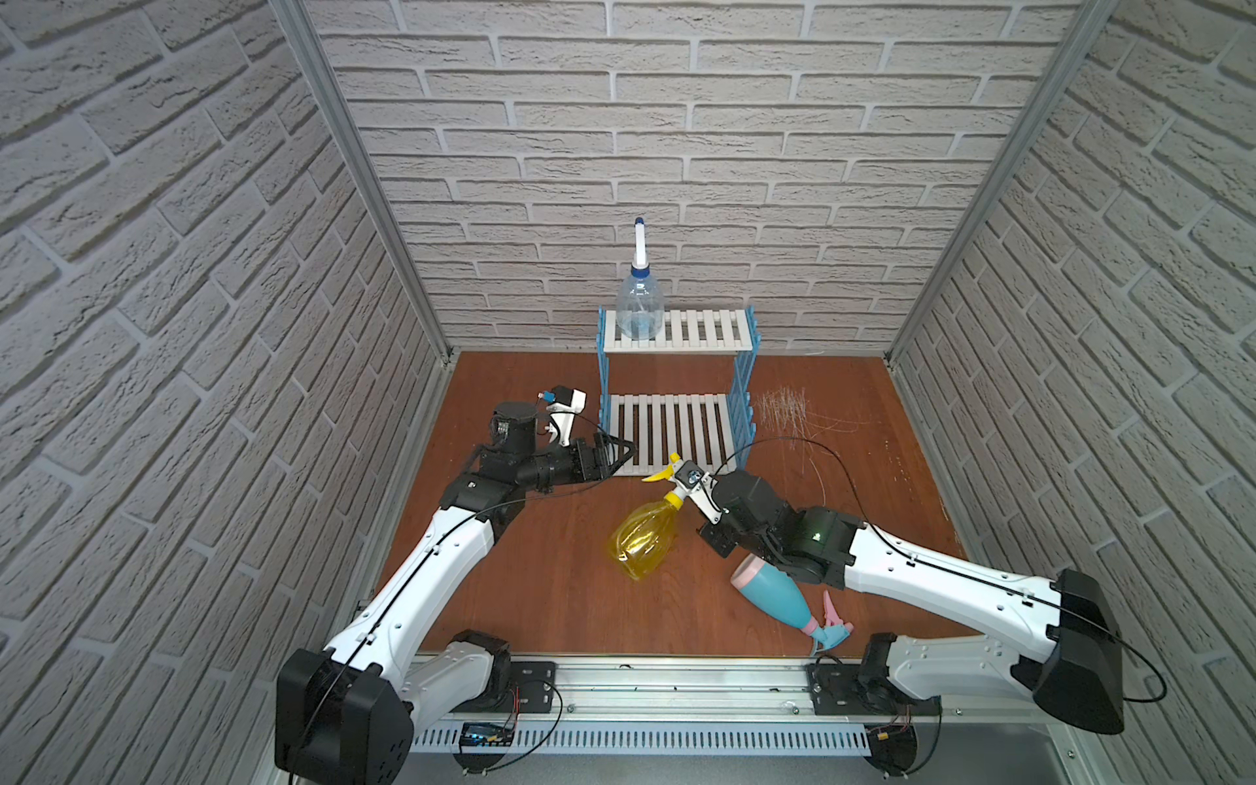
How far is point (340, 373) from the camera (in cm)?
84.9
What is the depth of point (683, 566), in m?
0.88
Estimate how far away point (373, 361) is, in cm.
95.2
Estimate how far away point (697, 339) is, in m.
0.87
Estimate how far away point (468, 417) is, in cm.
109.9
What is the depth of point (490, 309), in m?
1.17
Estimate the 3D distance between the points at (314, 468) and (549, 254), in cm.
61.0
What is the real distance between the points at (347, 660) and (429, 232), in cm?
85.8
